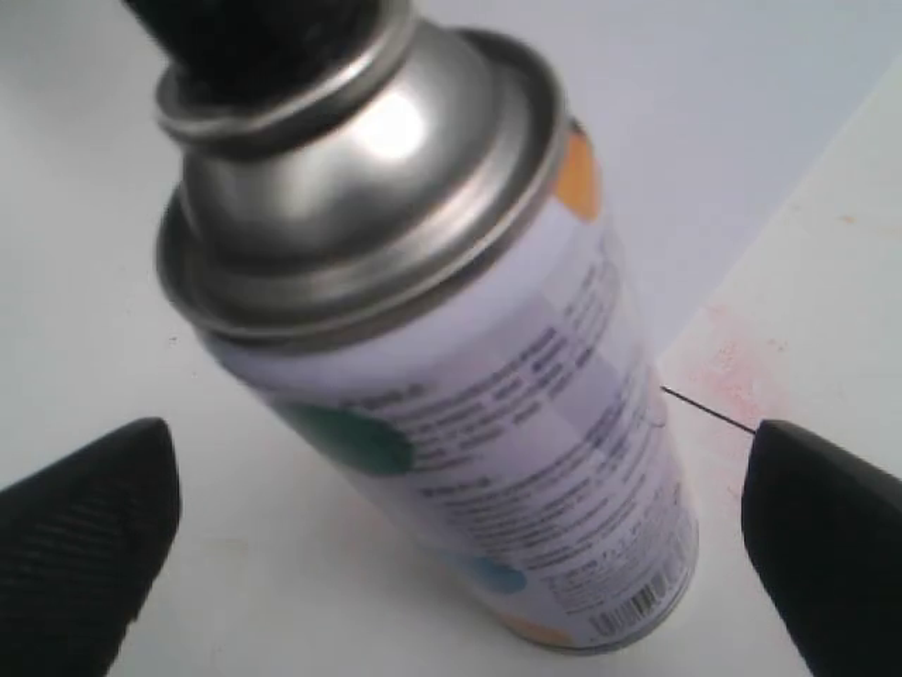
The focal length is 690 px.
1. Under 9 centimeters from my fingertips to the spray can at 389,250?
Yes.
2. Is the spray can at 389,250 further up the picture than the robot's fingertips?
Yes.
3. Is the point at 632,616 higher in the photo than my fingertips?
No.
